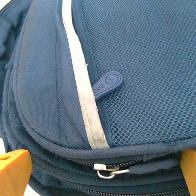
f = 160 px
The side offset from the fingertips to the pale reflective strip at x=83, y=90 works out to 0.5 in to the left.
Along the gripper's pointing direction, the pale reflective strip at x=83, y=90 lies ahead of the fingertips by 0.8 in.
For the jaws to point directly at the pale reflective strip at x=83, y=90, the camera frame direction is up.
